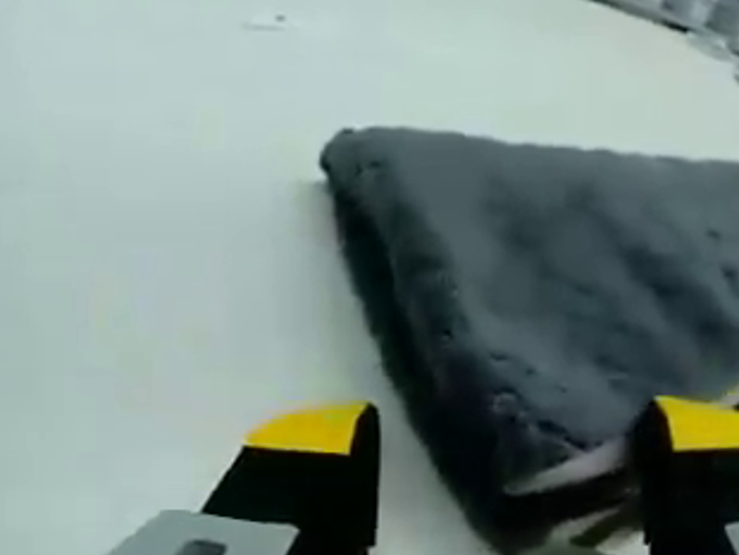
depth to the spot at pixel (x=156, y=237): 0.167 m
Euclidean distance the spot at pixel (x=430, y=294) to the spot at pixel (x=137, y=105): 0.185 m
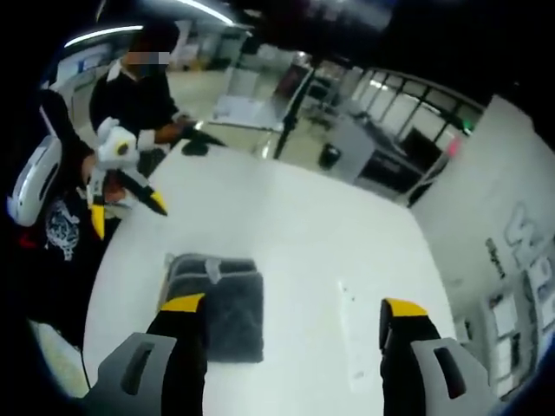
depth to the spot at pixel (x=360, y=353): 0.319 m
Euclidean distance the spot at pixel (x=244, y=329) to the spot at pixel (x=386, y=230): 0.641 m
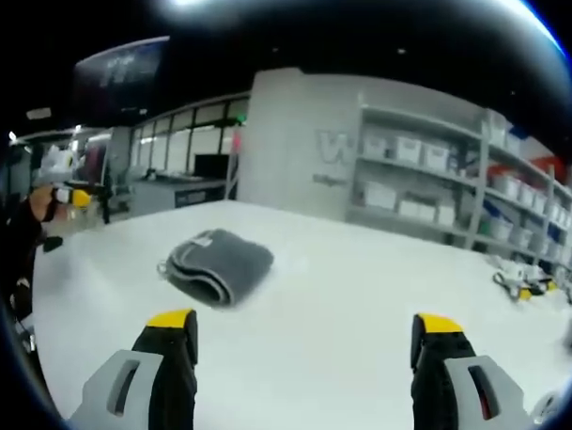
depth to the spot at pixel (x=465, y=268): 0.522 m
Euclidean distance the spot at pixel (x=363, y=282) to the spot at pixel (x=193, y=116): 4.934 m
